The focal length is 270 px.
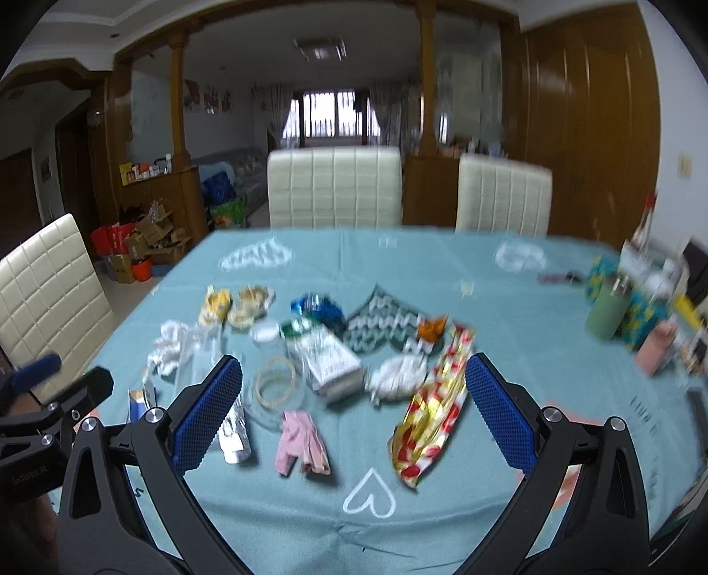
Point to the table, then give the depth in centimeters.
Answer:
[509, 283], 46.9 centimeters

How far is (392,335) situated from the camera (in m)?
0.356

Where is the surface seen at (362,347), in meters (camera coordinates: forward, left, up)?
(0.338, -0.011, -0.080)

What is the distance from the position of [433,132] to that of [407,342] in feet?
6.461

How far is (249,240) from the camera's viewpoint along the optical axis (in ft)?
2.103

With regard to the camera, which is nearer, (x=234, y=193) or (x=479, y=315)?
(x=479, y=315)

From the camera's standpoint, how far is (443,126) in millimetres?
2166

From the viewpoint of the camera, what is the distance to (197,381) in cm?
27.5

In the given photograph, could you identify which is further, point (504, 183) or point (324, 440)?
point (504, 183)

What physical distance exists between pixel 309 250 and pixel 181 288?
0.284m

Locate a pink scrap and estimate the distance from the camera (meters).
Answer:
(301, 442), 0.188 meters

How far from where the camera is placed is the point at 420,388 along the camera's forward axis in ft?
0.867

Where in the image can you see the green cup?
[606,314]

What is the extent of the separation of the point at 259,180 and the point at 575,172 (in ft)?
12.715

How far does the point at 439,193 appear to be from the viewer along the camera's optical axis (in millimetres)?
1913

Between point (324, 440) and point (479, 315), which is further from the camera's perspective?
point (479, 315)

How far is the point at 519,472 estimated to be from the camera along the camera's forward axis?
176 mm

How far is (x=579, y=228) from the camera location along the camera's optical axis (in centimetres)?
119.4

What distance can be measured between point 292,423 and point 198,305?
29.8cm

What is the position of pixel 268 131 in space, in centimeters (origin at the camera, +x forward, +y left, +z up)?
(505.0, 183.6, 330.8)
